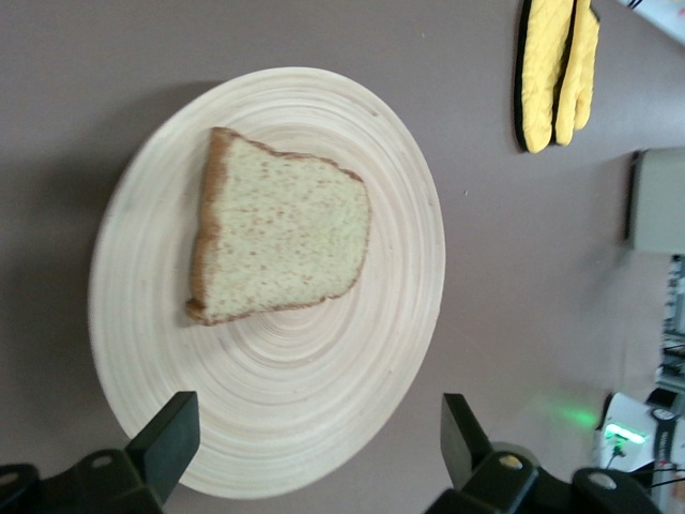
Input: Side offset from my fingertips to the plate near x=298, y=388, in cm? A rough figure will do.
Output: Left 3 centimeters.
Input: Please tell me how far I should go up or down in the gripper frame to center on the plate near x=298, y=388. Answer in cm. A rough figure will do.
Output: Down 5 centimeters.
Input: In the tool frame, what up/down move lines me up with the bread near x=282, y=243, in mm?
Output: Up 64 millimeters.
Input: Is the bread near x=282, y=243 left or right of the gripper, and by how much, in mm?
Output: Left 33 millimeters.
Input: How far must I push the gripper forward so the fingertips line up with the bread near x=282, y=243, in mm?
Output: 124 millimeters.
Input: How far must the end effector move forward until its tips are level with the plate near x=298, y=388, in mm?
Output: 165 millimeters.
